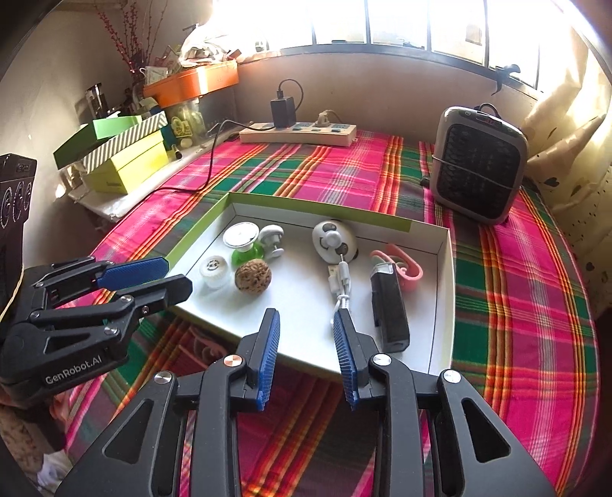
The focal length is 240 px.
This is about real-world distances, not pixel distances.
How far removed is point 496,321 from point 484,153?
0.17 meters

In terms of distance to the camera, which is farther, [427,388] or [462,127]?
[462,127]

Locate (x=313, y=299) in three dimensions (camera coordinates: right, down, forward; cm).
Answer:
(0.8, 3.6, 19.3)

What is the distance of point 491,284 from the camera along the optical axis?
181 millimetres

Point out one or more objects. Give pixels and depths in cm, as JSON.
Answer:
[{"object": "white panda-shaped gadget", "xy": [335, 237], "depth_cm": 20.3}, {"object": "pink clip", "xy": [406, 264], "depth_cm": 19.0}, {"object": "shallow white tray", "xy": [444, 291], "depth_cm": 16.4}]

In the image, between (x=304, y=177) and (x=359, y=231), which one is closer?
(x=359, y=231)

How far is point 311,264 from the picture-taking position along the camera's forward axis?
0.22 metres

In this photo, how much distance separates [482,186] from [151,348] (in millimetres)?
383

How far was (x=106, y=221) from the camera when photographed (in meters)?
0.37

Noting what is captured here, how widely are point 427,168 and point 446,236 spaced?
223mm

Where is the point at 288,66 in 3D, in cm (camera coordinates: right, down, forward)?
(-4.1, -49.4, 46.3)

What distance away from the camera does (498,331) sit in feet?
0.48

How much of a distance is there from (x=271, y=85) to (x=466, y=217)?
22.78 inches

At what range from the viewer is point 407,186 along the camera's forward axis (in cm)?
29.8

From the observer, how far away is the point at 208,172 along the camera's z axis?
1.278 feet

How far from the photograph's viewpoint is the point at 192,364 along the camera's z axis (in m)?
0.16

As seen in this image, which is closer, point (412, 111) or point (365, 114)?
point (412, 111)

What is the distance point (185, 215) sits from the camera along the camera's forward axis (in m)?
0.30
